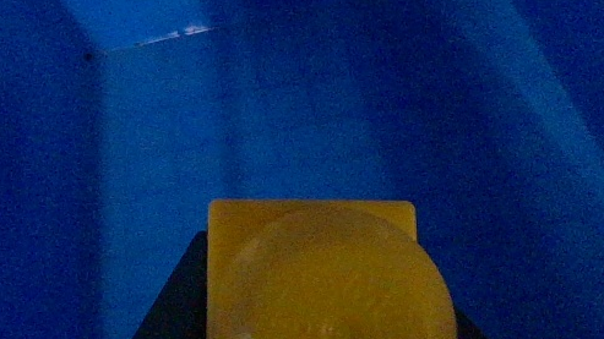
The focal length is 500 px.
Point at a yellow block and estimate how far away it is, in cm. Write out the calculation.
Position in the image: (331, 315)
Edges: (208, 312), (452, 312)
Size in the image = 452 − 208 = 244 px
Real size ≈ 3.3 cm
Distance = focal length × real size / size in the image = 500 × 3.3 / 244 = 6.8 cm
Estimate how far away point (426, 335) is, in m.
0.06
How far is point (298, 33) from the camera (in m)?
0.34
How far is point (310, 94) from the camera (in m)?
0.32
